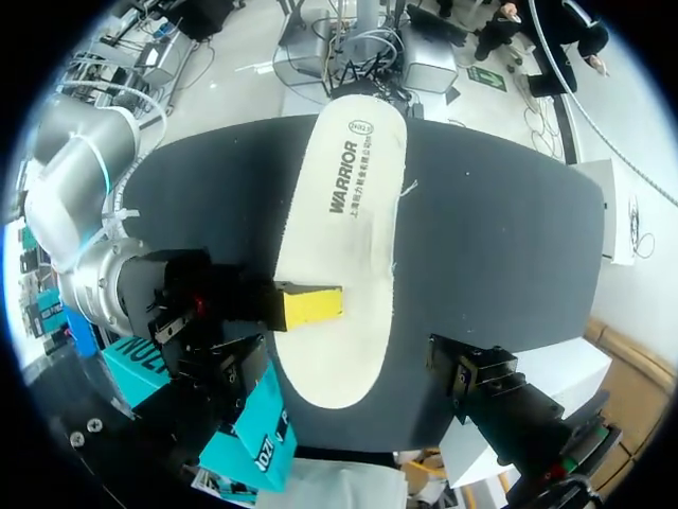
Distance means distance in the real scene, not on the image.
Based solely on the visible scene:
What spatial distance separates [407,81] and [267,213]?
0.945 meters

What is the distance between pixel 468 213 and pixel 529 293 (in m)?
0.198

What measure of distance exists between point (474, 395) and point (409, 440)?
0.493 metres

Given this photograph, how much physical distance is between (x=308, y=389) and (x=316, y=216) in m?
0.132

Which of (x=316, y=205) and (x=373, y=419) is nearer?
(x=316, y=205)

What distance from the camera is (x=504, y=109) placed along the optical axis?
0.849 metres

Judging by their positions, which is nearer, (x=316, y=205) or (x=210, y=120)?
(x=316, y=205)

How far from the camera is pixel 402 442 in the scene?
0.386 m

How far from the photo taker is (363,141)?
136 millimetres

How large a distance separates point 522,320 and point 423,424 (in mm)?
298

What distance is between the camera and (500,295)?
31.0 cm

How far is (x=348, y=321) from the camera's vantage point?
15.0 centimetres

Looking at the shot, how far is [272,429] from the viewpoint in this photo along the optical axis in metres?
0.295

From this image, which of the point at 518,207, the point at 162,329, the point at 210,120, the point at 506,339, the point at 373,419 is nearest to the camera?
the point at 162,329

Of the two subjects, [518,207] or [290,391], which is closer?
[518,207]

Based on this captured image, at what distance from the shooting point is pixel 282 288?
0.426ft

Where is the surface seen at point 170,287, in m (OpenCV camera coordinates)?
(-0.114, 0.016, 0.107)

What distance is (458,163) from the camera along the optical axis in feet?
0.907

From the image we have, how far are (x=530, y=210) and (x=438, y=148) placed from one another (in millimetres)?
195

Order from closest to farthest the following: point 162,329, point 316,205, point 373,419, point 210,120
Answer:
1. point 162,329
2. point 316,205
3. point 373,419
4. point 210,120

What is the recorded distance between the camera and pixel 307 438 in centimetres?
39.4

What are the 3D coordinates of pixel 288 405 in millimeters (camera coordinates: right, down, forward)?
(-122, 286, 372)

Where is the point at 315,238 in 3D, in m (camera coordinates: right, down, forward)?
(-0.022, -0.016, 0.141)
